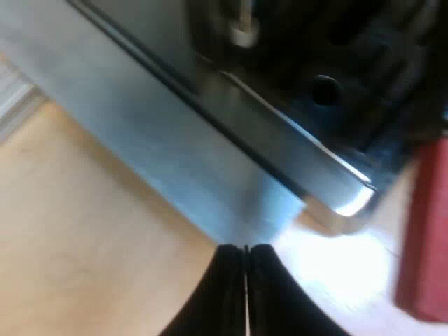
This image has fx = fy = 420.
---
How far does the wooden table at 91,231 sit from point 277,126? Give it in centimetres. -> approx. 14.2 cm
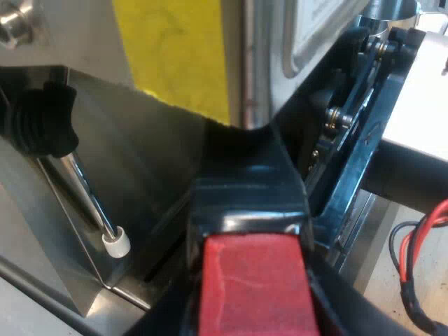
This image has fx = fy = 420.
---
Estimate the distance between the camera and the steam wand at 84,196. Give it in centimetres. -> approx. 21.3 cm
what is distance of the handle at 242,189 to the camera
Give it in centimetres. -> approx. 9.4 cm
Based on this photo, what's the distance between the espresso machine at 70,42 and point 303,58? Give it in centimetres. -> approx. 5.4 cm
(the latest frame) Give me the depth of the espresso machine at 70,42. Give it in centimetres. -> approx. 9.9 cm
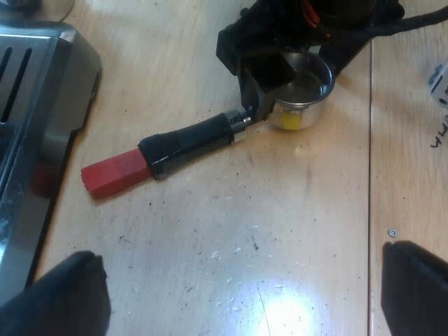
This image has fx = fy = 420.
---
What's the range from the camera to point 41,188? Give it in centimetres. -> approx. 30.3 cm
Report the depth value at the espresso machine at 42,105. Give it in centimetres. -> approx. 31.0 cm
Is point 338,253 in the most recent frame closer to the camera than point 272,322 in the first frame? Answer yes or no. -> no
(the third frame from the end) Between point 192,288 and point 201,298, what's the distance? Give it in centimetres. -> approx. 20.0 cm
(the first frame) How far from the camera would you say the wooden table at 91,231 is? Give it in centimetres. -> approx. 28.5 cm
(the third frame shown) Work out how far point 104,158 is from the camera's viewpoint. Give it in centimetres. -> approx. 35.2 cm
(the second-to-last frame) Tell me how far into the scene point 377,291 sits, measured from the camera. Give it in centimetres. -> approx. 31.2 cm
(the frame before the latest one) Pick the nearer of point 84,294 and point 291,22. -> point 291,22
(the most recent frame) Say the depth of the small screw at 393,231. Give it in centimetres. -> approx. 31.5 cm
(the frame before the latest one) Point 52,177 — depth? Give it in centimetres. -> approx. 19.5 cm
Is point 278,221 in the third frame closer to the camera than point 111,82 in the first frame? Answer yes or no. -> no
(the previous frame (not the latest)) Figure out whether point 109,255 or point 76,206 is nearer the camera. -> point 76,206
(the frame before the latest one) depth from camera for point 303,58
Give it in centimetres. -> approx. 9.0 cm
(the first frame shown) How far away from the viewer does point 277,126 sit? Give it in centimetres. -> approx. 25.0 cm
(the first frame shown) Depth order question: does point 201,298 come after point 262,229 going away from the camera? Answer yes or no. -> no
